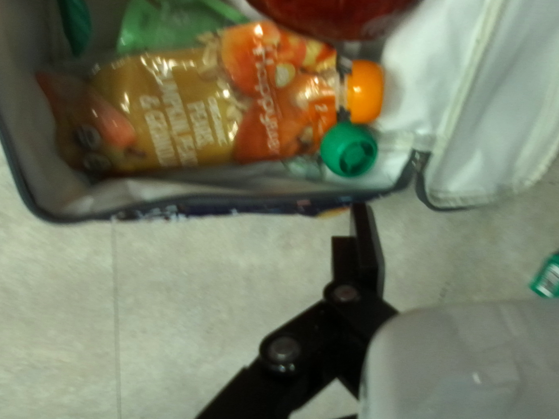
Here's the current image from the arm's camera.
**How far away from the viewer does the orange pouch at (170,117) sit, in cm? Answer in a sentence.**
The estimated depth of the orange pouch at (170,117) from the camera is 20.0 cm.

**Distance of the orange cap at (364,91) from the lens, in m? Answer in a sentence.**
From the lens, the orange cap at (364,91) is about 0.217 m away.

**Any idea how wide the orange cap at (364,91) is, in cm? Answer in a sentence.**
Width-wise, the orange cap at (364,91) comes in at 1.9 cm.

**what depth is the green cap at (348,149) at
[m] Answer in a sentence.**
From where the picture was taken, the green cap at (348,149) is about 0.235 m away.

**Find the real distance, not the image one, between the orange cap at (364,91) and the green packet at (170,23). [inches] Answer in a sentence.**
The distance of the orange cap at (364,91) from the green packet at (170,23) is about 3.9 in.

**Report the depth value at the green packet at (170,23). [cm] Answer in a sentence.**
The distance between the lens and the green packet at (170,23) is 19.5 cm.

